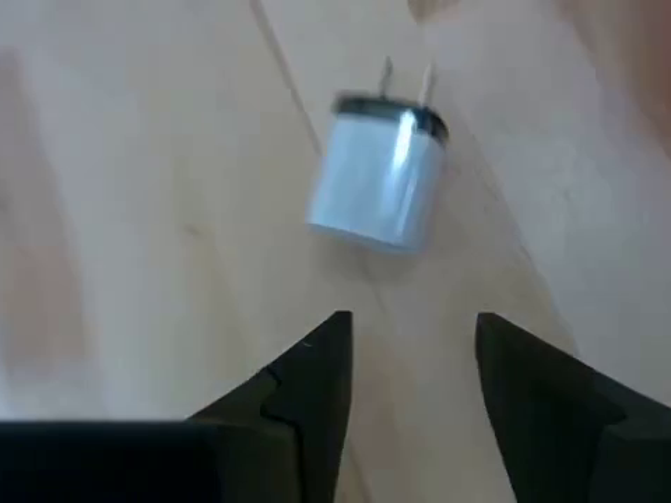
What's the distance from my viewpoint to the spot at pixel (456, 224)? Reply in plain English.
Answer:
Roughly 12.9 cm from the viewpoint.
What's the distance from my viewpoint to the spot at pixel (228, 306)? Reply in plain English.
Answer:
Roughly 14.5 cm from the viewpoint.
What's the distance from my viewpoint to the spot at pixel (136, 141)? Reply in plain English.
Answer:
Roughly 16.5 cm from the viewpoint.
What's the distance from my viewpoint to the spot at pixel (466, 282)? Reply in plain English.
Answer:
Roughly 12.6 cm from the viewpoint.
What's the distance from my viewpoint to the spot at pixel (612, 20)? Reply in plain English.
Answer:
Roughly 12.4 cm from the viewpoint.
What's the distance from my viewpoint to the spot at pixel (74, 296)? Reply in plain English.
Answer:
Roughly 16.2 cm from the viewpoint.
